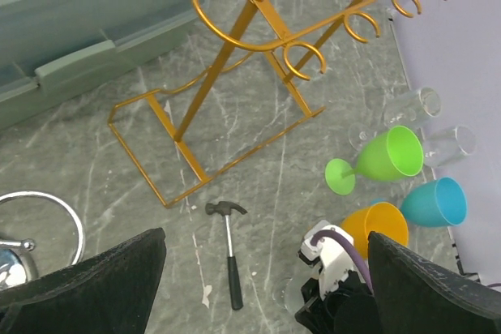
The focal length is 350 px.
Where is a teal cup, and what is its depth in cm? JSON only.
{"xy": [434, 204], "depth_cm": 57.4}
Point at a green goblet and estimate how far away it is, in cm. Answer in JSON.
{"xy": [387, 160], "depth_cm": 54.0}
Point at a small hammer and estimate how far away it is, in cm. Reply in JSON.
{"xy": [221, 208], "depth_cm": 54.7}
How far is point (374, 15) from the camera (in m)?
0.87
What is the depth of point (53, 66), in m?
0.36
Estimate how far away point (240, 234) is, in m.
0.57
